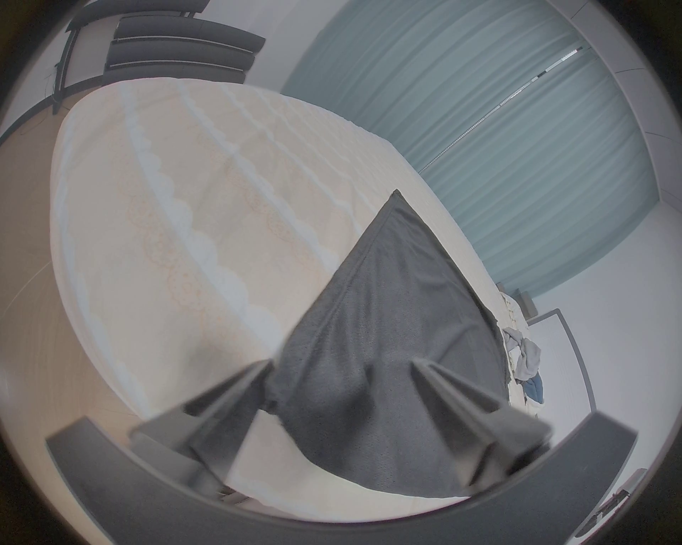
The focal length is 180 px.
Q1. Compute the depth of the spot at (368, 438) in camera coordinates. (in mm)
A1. roughly 90 millimeters

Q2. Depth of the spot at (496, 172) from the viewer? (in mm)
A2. roughly 1049 millimeters

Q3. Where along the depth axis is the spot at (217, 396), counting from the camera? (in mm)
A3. roughly 55 millimeters

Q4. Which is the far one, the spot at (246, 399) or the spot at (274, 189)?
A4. the spot at (274, 189)

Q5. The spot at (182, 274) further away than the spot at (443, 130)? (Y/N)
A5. N

